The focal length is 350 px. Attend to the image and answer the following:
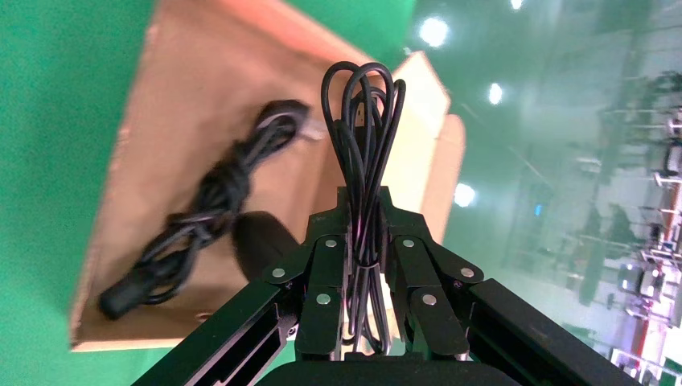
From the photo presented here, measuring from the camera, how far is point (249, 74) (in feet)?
0.886

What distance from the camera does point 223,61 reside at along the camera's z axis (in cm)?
25.6

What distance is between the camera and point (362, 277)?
13.9 centimetres

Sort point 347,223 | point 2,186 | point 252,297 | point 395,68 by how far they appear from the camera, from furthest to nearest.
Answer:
1. point 395,68
2. point 2,186
3. point 347,223
4. point 252,297

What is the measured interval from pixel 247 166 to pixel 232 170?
11 mm

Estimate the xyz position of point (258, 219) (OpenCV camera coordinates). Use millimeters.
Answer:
(-64, 17, 266)

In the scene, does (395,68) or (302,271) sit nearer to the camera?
(302,271)

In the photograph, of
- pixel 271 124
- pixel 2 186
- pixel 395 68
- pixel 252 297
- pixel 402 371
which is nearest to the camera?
pixel 402 371

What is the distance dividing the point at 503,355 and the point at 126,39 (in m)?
0.261

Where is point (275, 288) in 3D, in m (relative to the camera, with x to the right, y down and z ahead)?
(-0.018, 0.024, 0.093)

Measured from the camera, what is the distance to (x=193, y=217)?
246 millimetres

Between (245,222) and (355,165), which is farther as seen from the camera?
(245,222)

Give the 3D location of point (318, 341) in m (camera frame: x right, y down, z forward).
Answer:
(-0.005, 0.031, 0.075)

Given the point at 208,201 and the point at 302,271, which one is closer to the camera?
the point at 302,271

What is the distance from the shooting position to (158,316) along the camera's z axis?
0.239 m

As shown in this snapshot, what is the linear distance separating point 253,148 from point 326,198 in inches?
3.19

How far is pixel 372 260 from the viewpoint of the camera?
14.0cm

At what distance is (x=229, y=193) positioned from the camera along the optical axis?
0.252 m

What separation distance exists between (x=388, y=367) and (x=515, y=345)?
0.123 feet

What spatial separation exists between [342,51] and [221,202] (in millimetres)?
153

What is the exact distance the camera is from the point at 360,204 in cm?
13.8

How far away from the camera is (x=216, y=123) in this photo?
0.849 ft

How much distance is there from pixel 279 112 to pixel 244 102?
2.9 cm
